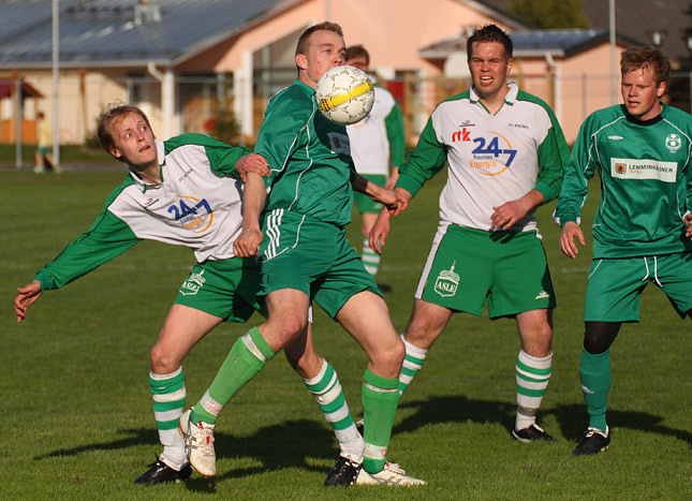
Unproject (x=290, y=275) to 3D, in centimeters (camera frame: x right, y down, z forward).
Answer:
(-27, 12, 1098)

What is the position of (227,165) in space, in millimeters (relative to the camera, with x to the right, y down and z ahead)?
(-615, -442, 11672)

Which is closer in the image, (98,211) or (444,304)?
(444,304)

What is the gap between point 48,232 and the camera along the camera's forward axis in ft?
124

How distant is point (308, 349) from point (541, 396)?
2.47 m

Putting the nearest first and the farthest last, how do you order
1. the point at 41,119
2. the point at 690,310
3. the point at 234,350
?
the point at 234,350 → the point at 690,310 → the point at 41,119

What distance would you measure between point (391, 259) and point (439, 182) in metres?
30.2

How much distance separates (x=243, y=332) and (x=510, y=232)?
8.26 metres

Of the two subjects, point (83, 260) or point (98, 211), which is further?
point (98, 211)

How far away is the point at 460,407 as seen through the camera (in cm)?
1570

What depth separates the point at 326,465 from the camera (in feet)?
41.3

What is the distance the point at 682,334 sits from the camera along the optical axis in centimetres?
2039

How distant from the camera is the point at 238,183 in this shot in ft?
39.7

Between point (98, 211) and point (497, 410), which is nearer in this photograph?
point (497, 410)

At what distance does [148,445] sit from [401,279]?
14.3 metres

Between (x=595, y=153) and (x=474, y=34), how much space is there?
1.08 metres

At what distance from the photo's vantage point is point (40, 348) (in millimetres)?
20219

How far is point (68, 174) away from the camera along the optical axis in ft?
223

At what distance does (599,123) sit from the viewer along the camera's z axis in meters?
12.7

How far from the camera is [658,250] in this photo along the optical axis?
1262cm

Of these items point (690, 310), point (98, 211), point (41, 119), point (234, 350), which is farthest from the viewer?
point (41, 119)

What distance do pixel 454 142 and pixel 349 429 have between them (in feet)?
8.52

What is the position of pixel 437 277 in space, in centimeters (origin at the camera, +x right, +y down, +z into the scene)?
(56, 16, 1375)
